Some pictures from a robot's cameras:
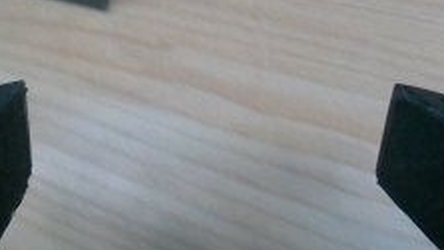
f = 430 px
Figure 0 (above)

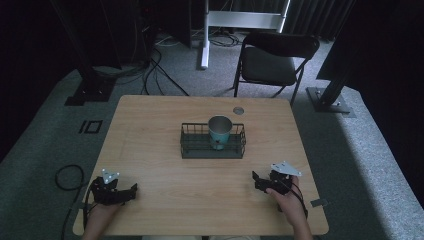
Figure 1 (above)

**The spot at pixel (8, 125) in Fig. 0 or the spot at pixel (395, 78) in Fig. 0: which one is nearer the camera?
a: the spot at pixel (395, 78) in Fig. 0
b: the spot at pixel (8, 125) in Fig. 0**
b: the spot at pixel (8, 125) in Fig. 0

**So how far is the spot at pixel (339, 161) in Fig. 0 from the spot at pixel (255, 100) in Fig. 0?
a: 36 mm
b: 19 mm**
a: 36 mm

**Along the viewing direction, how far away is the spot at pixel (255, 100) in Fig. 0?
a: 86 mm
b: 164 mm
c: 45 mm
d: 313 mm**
b: 164 mm

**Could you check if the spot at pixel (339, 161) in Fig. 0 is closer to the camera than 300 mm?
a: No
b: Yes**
b: Yes

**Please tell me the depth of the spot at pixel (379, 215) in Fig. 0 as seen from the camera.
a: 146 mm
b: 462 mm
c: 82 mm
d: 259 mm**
a: 146 mm

